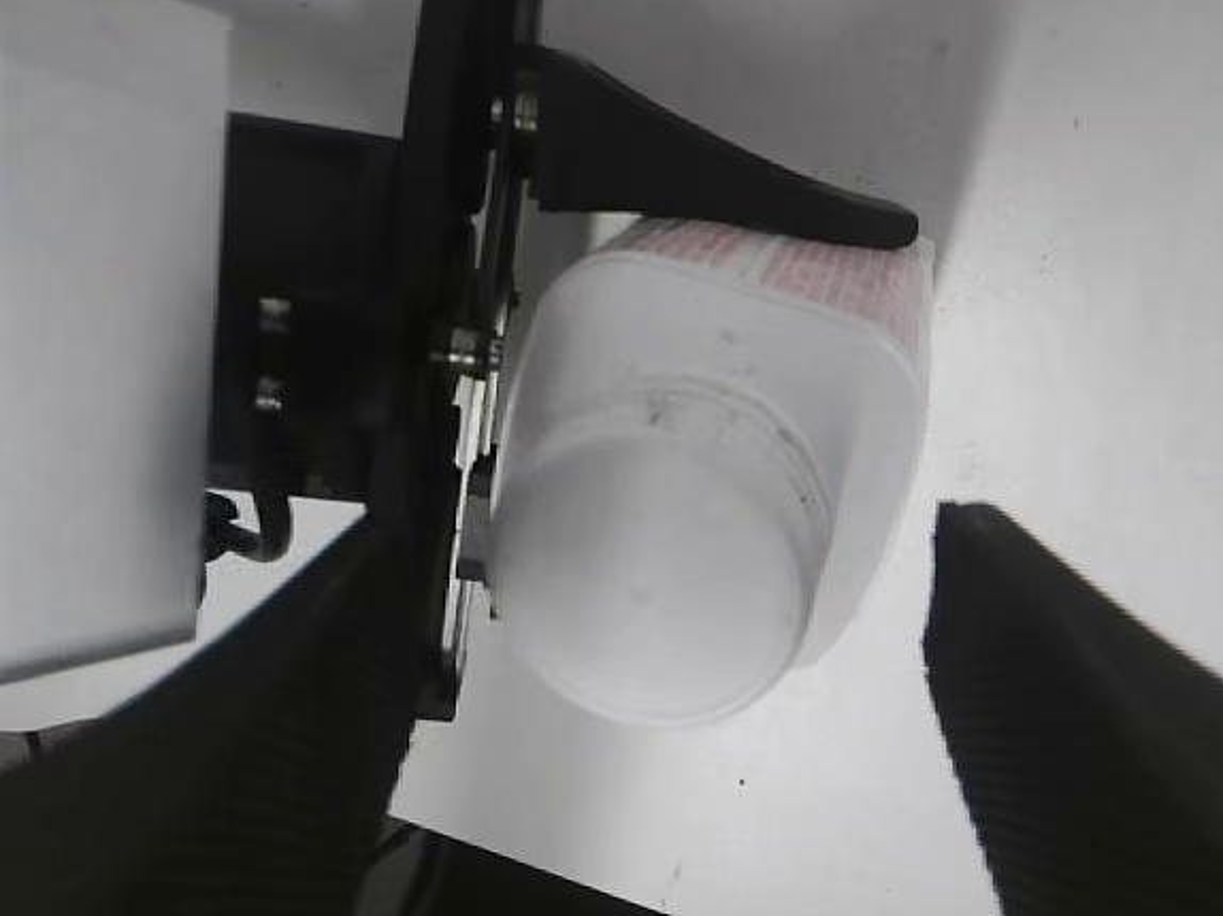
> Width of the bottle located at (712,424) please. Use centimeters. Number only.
5.5
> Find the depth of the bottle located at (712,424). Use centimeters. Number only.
11.6
